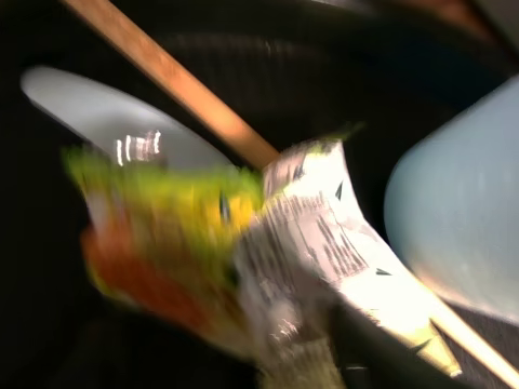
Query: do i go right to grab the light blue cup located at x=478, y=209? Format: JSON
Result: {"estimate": true}
